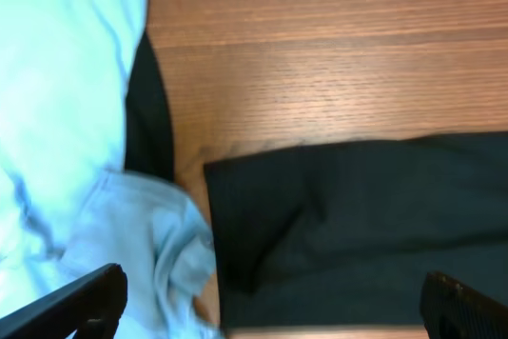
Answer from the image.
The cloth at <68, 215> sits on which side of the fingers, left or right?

left

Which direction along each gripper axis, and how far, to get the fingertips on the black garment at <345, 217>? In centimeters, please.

6.9 cm to the right, then 10.1 cm down, then 18.3 cm forward

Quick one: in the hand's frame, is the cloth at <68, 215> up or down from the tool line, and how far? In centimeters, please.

7.6 cm down

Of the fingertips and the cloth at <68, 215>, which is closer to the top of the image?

the cloth at <68, 215>

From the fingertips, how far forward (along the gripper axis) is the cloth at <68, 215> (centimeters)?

about 14.8 cm

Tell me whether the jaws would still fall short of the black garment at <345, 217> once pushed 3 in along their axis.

yes

